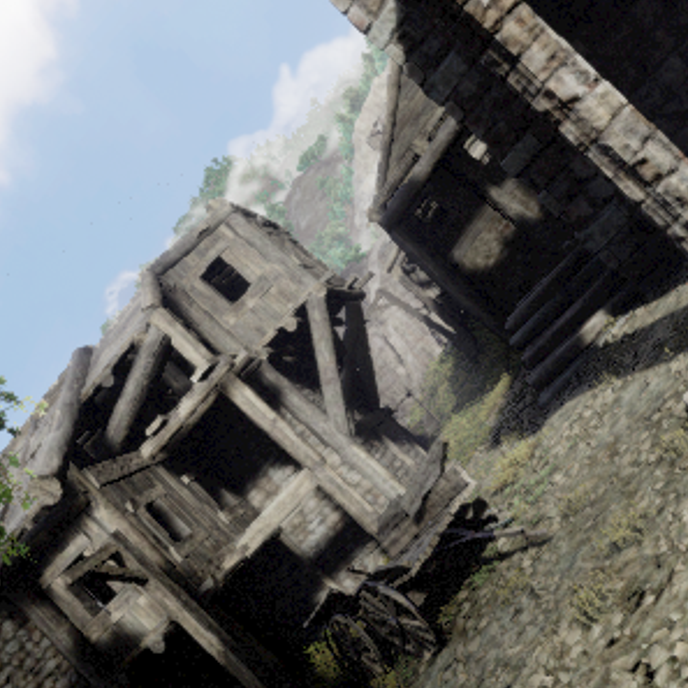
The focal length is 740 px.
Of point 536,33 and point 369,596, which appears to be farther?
point 369,596

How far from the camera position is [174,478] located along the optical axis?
15.2 m

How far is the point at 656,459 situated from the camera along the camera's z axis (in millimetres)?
6823

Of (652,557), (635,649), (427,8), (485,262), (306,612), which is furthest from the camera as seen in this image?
(485,262)

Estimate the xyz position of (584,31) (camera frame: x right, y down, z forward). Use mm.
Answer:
(3414, -4287, 11453)

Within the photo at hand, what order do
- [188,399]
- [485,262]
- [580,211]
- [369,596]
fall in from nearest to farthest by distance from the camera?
[369,596], [580,211], [188,399], [485,262]

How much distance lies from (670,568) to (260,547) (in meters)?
11.1

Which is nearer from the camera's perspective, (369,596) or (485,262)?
(369,596)

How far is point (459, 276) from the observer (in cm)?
2360

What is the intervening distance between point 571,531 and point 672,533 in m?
1.90

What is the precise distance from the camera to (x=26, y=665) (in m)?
12.7

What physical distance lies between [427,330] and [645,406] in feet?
127

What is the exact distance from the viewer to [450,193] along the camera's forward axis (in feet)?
78.0

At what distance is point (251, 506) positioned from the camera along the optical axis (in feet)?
53.9

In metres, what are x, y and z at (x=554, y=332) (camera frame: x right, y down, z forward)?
(3.74, -0.10, 13.42)

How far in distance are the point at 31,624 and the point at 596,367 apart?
10.6m

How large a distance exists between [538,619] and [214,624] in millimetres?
6218

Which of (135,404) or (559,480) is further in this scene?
(135,404)

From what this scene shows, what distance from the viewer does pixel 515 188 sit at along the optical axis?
2322 cm

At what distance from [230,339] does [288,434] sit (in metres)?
3.39

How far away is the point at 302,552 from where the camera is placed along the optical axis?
16.5m

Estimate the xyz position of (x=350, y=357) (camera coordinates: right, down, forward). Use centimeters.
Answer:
(17, 49, 1862)

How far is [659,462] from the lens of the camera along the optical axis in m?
6.74
